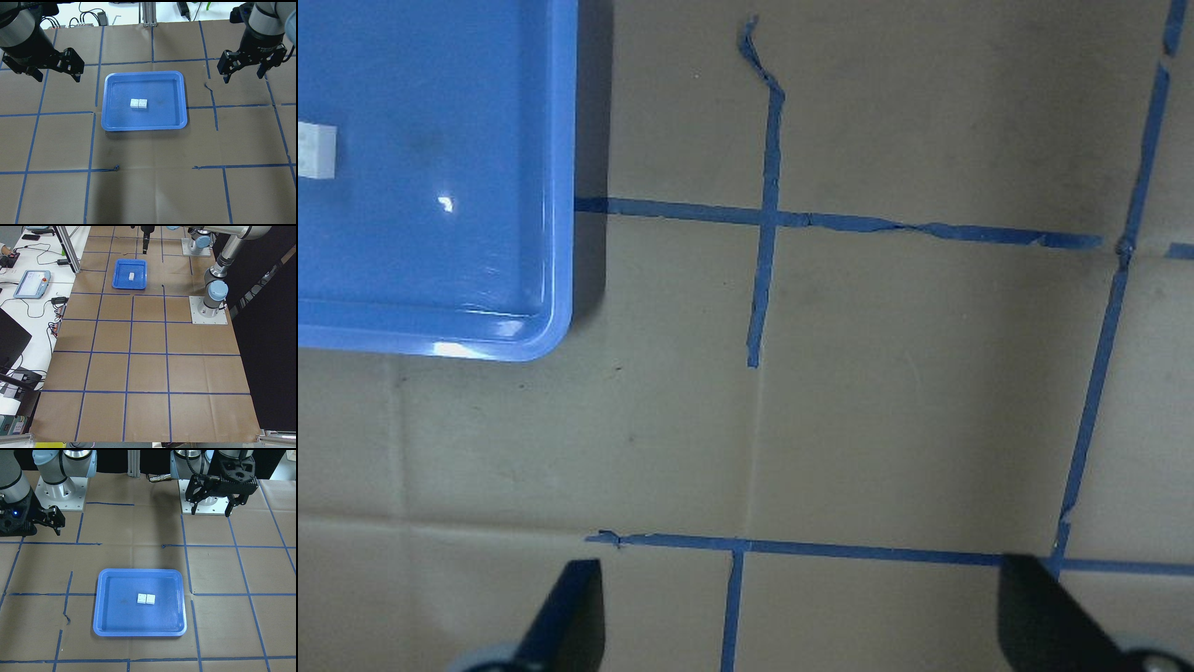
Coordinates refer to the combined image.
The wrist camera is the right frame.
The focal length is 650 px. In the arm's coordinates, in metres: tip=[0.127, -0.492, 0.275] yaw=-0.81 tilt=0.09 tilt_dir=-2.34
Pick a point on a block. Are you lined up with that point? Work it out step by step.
Block: at (316, 150)
Going straight down, the gripper lands at: (766, 346)
Gap right in the image ≈ -0.276 m
Gap up in the image ≈ 0.130 m
Image right, in the arm's axes = (cos(yaw), sin(yaw)) = (cos(-0.81), sin(-0.81)) = (0.689, -0.724)
Image up, in the arm's axes = (-sin(yaw), cos(yaw)) = (0.724, 0.689)
Move = gap right × image right + gap up × image up = -0.276 × (0.689, -0.724) + 0.130 × (0.724, 0.689) = (-0.096, 0.289) m
Goal = tip + move = (0.127, -0.492) + (-0.096, 0.289) = (0.031, -0.203) m
Length of the move = √((-0.096)² + 0.289²) = 0.305 m
Lined up (within 0.02 m)? 0.305 ≥ 0.02, so no
